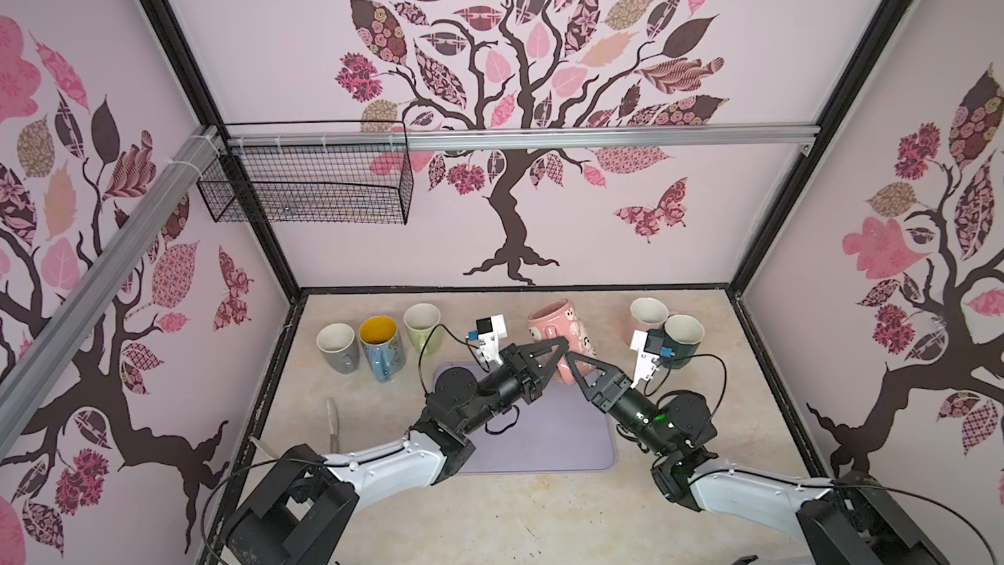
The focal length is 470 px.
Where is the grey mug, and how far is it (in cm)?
(337, 341), 102.8 cm
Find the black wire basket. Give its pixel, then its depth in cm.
(321, 173), 96.9 cm
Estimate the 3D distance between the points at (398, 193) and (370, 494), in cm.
53.8
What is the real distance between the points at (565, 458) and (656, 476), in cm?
27.7
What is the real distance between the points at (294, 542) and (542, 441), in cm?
60.8
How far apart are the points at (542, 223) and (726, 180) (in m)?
0.427
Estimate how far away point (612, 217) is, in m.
1.134
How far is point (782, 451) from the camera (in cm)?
95.6
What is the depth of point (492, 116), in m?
0.933
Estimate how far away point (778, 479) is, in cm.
54.1
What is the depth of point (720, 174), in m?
1.046
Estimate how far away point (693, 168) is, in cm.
103.7
